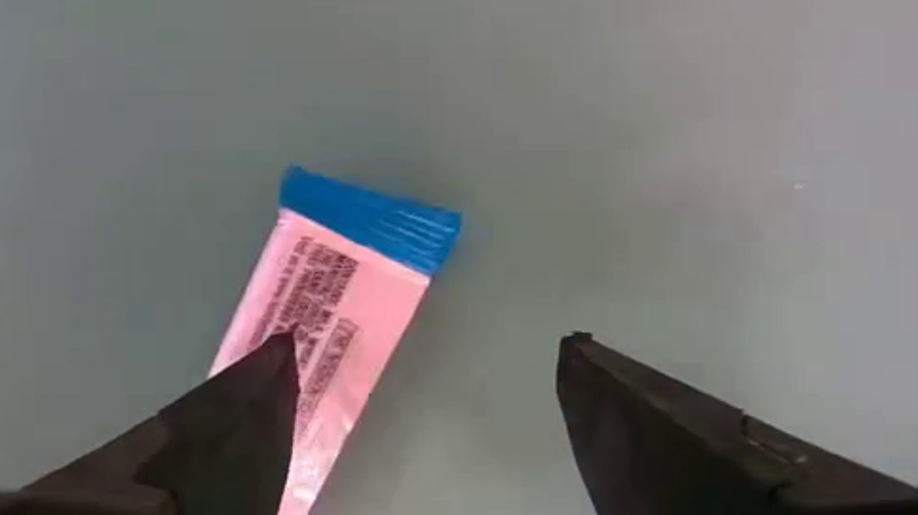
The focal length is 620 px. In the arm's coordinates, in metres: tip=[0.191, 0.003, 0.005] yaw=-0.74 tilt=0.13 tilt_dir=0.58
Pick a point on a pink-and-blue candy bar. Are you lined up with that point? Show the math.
Pink-and-blue candy bar: at (331, 354)
Where the gripper would land: (422, 333)
Error right in the image ≈ -0.018 m
Error up in the image ≈ 0.003 m
Image right, in the arm's axes = (cos(yaw), sin(yaw)) = (cos(-0.74), sin(-0.74)) = (0.738, -0.674)
Image up, in the arm's axes = (-sin(yaw), cos(yaw)) = (0.674, 0.738)
Move = error right * image right + error up * image up = -0.018 * (0.738, -0.674) + 0.003 * (0.674, 0.738) = (-0.011, 0.014) m
Target = tip + move = (0.191, 0.003) + (-0.011, 0.014) = (0.180, 0.017) m
Distance to move = sqrt((-0.011)^2 + 0.014^2) = 0.018 m
Lined up (within 0.02 m)? 0.018 < 0.02, so yes
